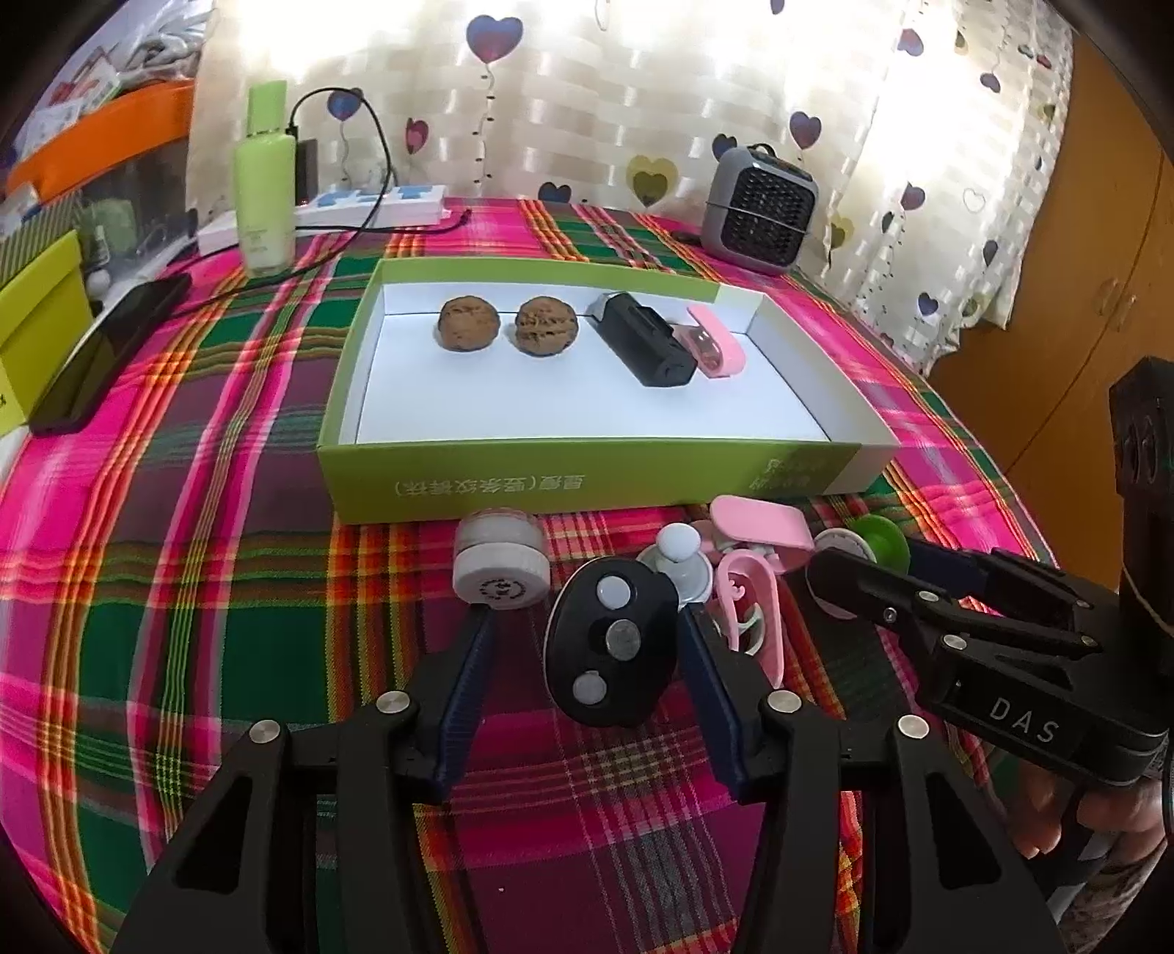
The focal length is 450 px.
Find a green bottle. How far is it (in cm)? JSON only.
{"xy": [271, 177], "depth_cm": 19.1}
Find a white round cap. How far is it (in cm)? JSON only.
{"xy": [495, 574], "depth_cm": 11.4}
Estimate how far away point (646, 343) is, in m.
0.21
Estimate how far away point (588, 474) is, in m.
0.14
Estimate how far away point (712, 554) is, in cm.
14.2
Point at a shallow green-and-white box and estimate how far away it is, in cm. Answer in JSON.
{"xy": [674, 439], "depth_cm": 13.9}
